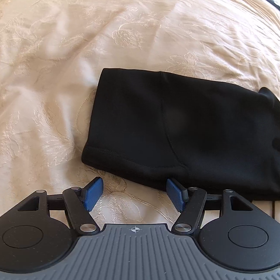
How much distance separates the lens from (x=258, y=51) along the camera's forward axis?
11.88 inches

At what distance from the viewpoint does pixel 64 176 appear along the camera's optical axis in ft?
0.53

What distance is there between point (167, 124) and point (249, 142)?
0.12m

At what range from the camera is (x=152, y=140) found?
18.4cm

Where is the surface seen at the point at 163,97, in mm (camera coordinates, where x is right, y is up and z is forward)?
(31, 55, 204)

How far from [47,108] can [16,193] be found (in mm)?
122

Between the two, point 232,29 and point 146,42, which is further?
point 232,29

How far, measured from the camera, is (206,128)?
18.8 centimetres

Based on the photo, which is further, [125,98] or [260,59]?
[260,59]

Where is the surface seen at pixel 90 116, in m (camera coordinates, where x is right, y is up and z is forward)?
(-0.060, 0.030, 0.188)

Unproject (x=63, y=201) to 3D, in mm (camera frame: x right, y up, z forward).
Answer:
(-47, -38, 87)

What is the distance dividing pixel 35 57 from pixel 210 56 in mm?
326

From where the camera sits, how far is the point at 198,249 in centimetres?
4.7

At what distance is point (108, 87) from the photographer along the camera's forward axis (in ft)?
0.67

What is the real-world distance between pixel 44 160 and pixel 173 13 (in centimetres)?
41.8

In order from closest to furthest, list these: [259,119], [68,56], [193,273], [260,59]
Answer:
[193,273] → [259,119] → [68,56] → [260,59]

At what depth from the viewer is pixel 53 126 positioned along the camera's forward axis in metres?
0.18

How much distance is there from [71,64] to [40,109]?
0.296 ft

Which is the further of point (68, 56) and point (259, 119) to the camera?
point (68, 56)

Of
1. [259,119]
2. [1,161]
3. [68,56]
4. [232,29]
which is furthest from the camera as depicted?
[232,29]

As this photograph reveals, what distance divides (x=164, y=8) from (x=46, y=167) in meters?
0.43

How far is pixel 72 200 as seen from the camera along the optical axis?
3.20 inches

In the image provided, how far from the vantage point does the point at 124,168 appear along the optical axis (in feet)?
0.55
